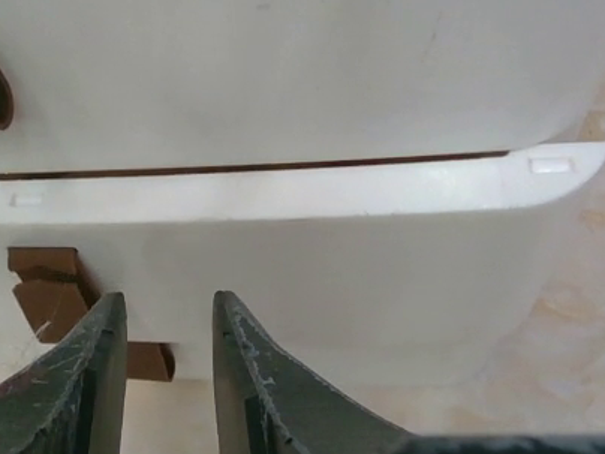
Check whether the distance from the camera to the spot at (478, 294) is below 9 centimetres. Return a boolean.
False
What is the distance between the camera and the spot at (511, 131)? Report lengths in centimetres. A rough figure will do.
16
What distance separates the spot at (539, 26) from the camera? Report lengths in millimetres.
135
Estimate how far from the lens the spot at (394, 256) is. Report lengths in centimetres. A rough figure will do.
17
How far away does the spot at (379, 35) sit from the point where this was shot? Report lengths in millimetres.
134
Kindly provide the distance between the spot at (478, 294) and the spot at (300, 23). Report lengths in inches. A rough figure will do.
4
